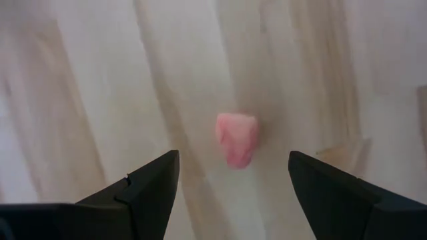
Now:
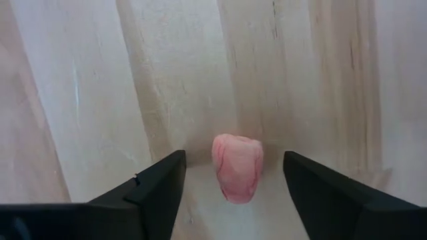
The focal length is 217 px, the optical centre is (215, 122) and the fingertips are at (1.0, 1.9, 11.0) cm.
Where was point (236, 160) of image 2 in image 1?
[234, 133]
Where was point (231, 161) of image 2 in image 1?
[231, 135]
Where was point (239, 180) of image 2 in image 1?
[238, 149]
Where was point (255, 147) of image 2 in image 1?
[250, 122]
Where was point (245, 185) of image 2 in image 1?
[243, 153]
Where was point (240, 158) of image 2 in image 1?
[238, 132]
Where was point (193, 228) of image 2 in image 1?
[202, 192]
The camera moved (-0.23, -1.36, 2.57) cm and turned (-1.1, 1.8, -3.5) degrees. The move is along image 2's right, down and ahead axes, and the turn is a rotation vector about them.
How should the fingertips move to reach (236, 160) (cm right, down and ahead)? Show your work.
Match in image 1: (234, 133)
Lens distortion: small
Without the rotation = (234, 133) rotated by (1.1, -1.8, 3.5) degrees = (227, 130)
Parallax in y = 130 - 160 = -30 px
Pixels from centre = 130 - 122 = 8 px
Depth = (focal length · move down - pixels from centre · move ahead) / parallax = (217 · (-1.36) - 8 · 2.57) / (-30) = (-295.12 - 20.56) / (-30) = -315.68 / (-30) = 10.5 cm
Right of the camera = (x - centre x) · depth / focal length = (236 - 215) · 10.5 / 217 = 1.0 cm
Down from the camera = (y - centre y) · depth / focal length = (160 - 122) · 10.5 / 217 = 1.8 cm
Offset = (right, down, depth) - fingertips = (1.0, 1.8, 10.5) - (1.0, 1.9, 11.0) = (0.0, -0.1, -0.5) cm
Is that point where the fingertips would close? yes
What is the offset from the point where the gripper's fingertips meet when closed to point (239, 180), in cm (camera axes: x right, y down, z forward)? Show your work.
Match in image 1: (238, 149)
Lens distortion: small
Without the rotation = (238, 149) rotated by (1.1, -1.8, 3.5) degrees = (230, 146)
Parallax in y = 146 - 180 = -34 px
Pixels from centre = 146 - 122 = 24 px
Depth = (focal length · move down - pixels from centre · move ahead) / parallax = (217 · (-1.36) - 24 · 2.57) / (-34) = (-295.12 - 61.68) / (-34) = -356.8 / (-34) = 10.5 cm
Right of the camera = (x - centre x) · depth / focal length = (239 - 215) · 10.5 / 217 = 1.2 cm
Down from the camera = (y - centre y) · depth / focal length = (180 - 122) · 10.5 / 217 = 2.8 cm
Offset = (right, down, depth) - fingertips = (1.2, 2.8, 10.5) - (1.0, 1.9, 11.0) = (0.2, 0.9, -0.5) cm
Is that point where the fingertips would close? yes
